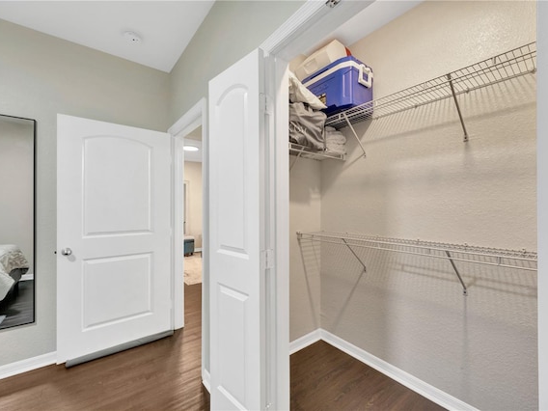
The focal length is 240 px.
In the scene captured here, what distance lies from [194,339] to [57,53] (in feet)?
9.11

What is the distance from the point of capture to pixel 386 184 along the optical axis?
1.83 m

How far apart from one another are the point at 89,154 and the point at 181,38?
49.5 inches

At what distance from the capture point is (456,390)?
148 centimetres

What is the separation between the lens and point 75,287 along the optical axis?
2.05 meters

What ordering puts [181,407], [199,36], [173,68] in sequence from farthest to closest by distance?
1. [173,68]
2. [199,36]
3. [181,407]

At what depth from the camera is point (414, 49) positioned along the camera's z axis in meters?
1.68

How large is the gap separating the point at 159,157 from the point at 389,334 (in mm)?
2531

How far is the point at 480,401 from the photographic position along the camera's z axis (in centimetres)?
138

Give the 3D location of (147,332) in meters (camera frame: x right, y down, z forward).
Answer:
(-1.19, 1.19, 2.33)

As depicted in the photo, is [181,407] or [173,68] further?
[173,68]

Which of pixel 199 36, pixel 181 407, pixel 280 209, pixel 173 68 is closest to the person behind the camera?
pixel 280 209

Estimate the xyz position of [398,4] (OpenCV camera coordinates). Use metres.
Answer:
(0.86, -1.38, 1.65)

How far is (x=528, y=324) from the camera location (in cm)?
123

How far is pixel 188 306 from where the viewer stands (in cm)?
315

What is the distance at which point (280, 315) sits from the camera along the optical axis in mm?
1248

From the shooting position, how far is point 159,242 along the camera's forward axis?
2.43 meters

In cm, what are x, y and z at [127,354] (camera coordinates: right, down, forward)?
(-125, 128, 214)

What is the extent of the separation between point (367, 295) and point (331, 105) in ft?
4.99

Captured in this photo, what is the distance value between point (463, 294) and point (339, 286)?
0.92m

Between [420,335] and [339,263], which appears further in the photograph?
[339,263]

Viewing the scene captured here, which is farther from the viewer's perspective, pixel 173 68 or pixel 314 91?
pixel 173 68

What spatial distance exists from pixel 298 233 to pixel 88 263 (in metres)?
1.79
